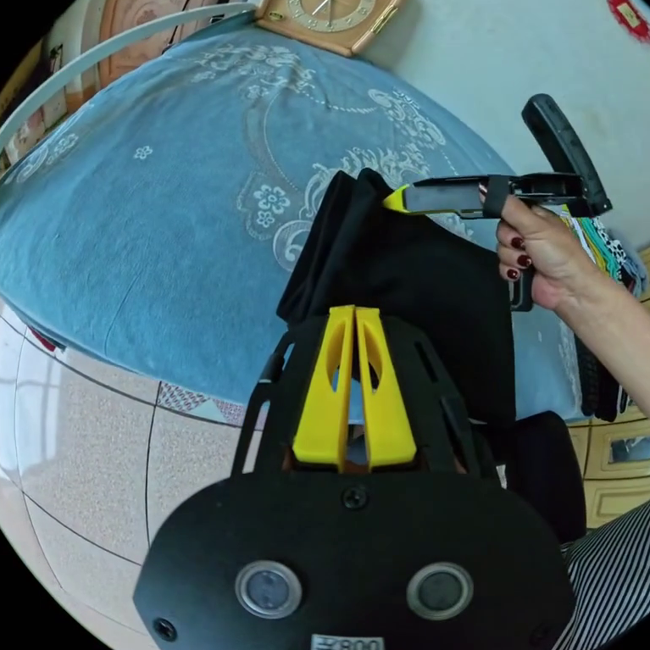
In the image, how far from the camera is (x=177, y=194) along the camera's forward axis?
0.904 ft

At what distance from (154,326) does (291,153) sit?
0.364m

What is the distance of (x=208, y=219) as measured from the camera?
0.290 m

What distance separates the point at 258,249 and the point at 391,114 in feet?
2.239

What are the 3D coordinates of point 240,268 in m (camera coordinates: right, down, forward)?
(-0.110, -0.072, 0.294)

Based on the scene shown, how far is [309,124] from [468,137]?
883 millimetres

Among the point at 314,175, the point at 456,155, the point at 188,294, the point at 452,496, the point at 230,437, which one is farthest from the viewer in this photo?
the point at 230,437

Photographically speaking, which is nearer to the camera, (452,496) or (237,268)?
(452,496)

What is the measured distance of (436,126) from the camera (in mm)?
659

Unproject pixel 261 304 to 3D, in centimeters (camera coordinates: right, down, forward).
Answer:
(-8.0, -2.5, 29.4)

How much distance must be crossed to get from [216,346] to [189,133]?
0.377 meters

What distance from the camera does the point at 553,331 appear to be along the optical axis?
61.8 centimetres

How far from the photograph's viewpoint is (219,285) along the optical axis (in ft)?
0.917

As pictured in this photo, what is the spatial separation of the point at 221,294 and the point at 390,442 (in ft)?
0.882

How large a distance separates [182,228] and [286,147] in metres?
0.254

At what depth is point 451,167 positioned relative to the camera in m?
0.593

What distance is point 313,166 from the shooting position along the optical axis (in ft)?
1.254

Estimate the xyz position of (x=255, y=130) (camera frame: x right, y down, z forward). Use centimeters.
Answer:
(-14.5, -36.4, 35.6)

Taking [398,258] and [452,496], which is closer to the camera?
[452,496]

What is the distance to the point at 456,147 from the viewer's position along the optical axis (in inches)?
26.33

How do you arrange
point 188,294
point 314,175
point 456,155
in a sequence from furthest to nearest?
point 456,155
point 314,175
point 188,294

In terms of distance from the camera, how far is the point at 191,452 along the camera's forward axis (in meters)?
0.822

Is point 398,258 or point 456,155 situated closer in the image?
point 398,258
